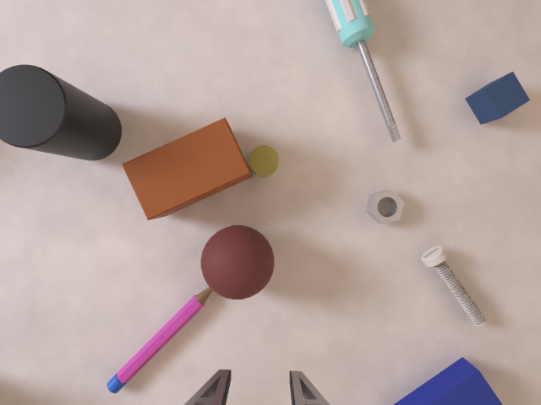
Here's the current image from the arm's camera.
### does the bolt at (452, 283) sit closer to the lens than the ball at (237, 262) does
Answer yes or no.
no

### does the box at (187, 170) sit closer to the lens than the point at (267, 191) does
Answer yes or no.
yes

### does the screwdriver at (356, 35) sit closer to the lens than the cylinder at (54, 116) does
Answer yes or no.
no

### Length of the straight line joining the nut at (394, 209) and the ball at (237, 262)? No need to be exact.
Best guess: 11 centimeters.

